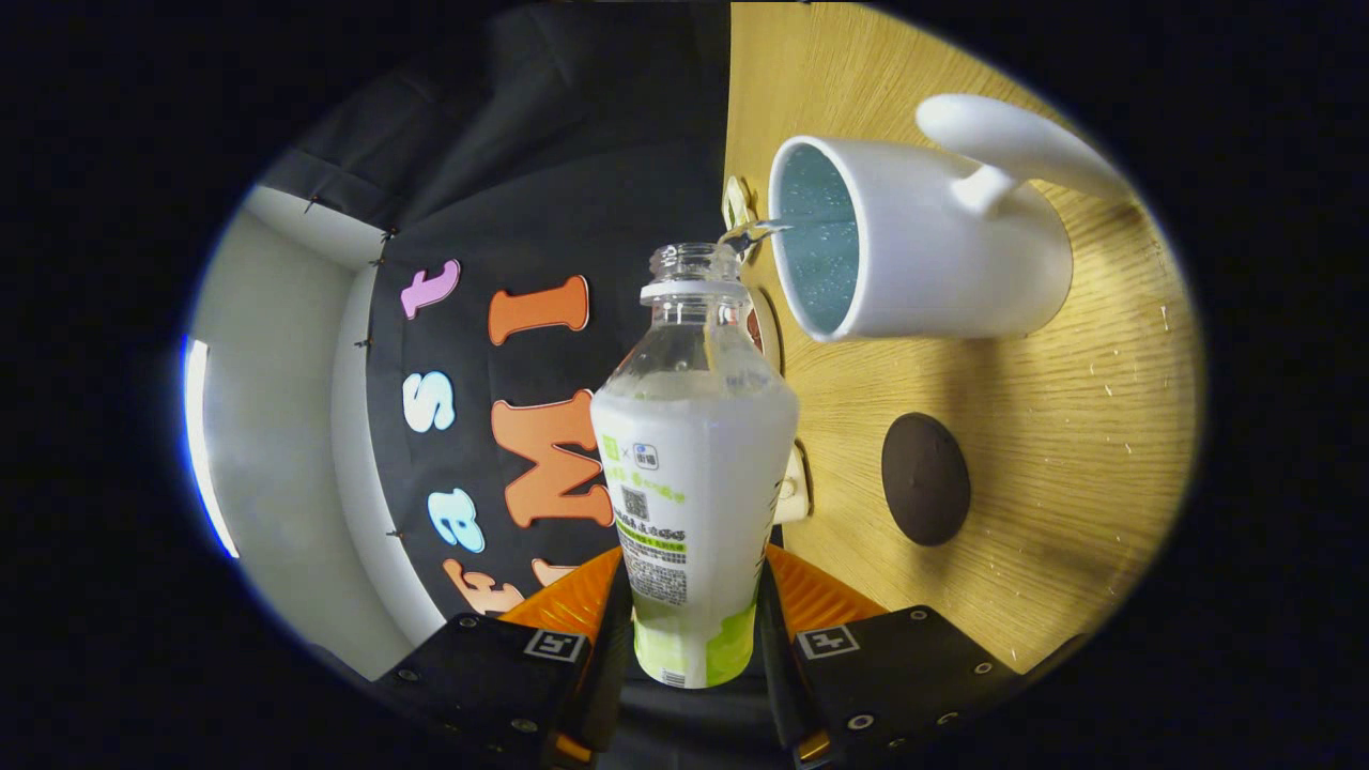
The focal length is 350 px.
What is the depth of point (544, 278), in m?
0.762
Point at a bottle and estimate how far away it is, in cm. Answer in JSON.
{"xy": [696, 402], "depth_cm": 7.9}
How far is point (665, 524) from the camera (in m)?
0.087
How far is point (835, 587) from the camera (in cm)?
9.6
